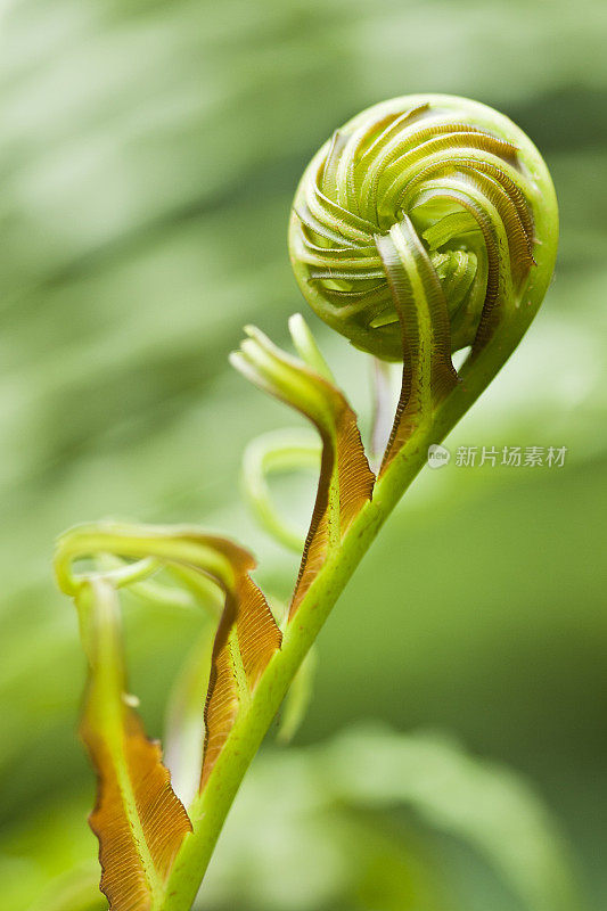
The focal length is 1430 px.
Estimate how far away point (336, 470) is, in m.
0.13
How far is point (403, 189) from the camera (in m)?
0.14
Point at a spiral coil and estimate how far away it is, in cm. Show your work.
Location: (417, 216)
Opposite edges: (351, 339), (483, 107)
Size in the image = sqrt((483 - 351)^2 + (339 - 107)^2) = 267 px
Real size: about 2.5 cm
Depth = focal length * real size / size in the image = 1430 * 2.5 / 267 = 13.4 cm
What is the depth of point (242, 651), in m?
0.13
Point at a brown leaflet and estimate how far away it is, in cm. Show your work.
Location: (335, 440)
Opposite edges: (292, 330), (339, 540)
Size in the image = sqrt((339 - 292)^2 + (540 - 330)^2) = 215 px
Real size: about 2.0 cm
Depth = focal length * real size / size in the image = 1430 * 2.0 / 215 = 13.3 cm
